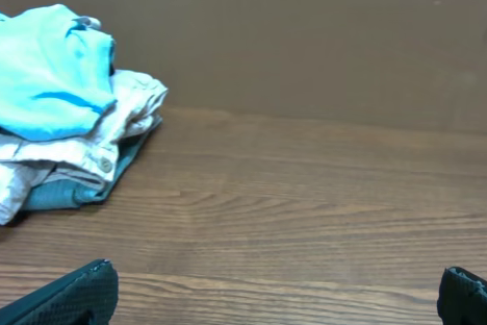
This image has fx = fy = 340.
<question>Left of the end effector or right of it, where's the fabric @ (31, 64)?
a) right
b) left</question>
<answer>b</answer>
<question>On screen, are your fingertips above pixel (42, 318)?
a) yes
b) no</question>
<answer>a</answer>
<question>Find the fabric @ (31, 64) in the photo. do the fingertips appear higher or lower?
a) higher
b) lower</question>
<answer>b</answer>
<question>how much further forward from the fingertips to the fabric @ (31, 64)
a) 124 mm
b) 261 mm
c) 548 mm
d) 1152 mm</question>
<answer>b</answer>
